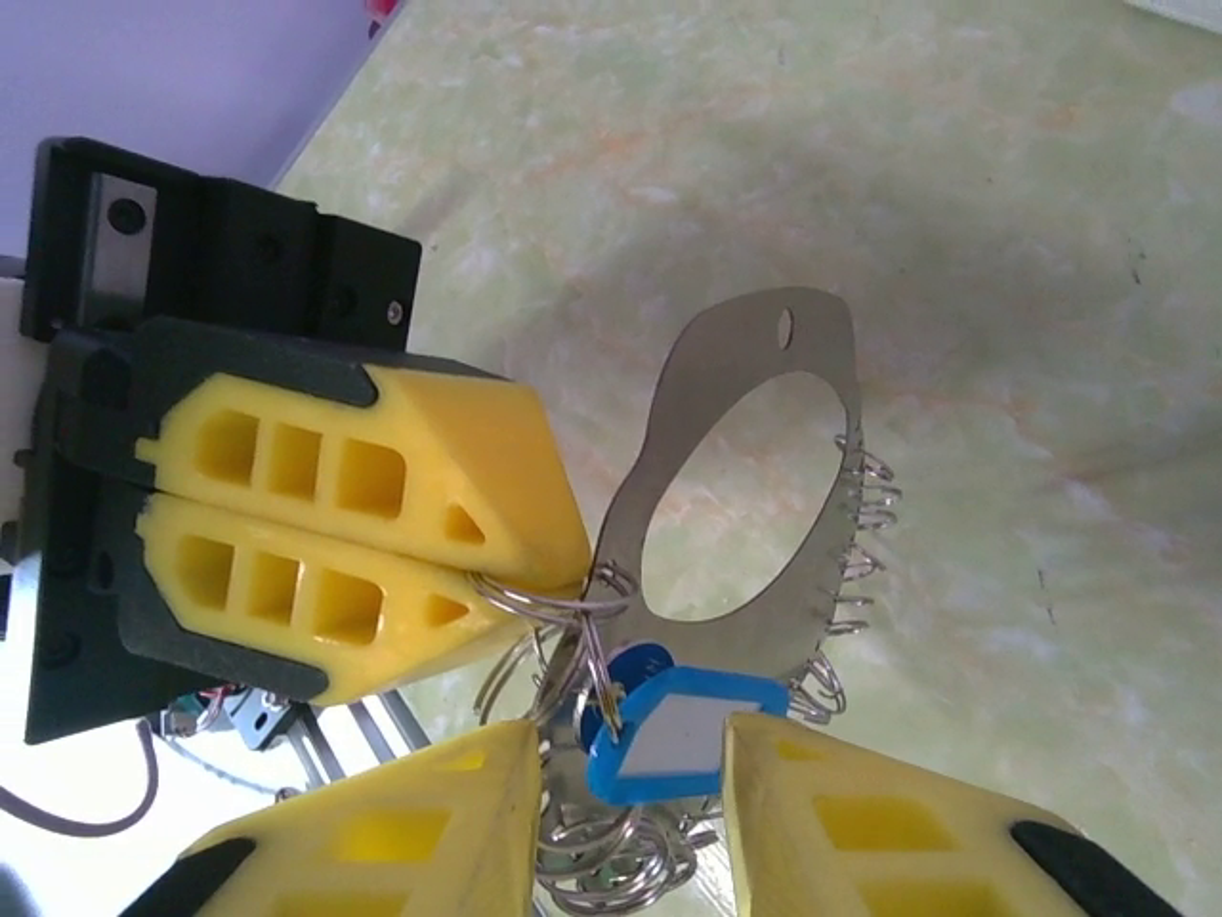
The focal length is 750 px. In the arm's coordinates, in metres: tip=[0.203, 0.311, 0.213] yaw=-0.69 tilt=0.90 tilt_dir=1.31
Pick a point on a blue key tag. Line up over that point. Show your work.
Blue key tag: at (663, 755)
Where the gripper would land: (685, 748)
Gap right in the picture ≈ -0.004 m
Gap up in the picture ≈ 0.000 m
Picture right, in the arm's axes = (cos(yaw), sin(yaw)) = (cos(-0.69), sin(-0.69)) = (0.771, -0.637)
Picture up, in the arm's axes = (-sin(yaw), cos(yaw)) = (0.637, 0.771)
Move = gap right * picture right + gap up * picture up = -0.004 * (0.771, -0.637) + 0.000 * (0.637, 0.771) = (-0.003, 0.003) m
Goal = tip + move = (0.203, 0.311) + (-0.003, 0.003) = (0.200, 0.314) m
Length of the move = sqrt((-0.003)^2 + 0.003^2) = 0.004 m
Lined up already (within 0.02 m)? 0.004 < 0.02, so yes
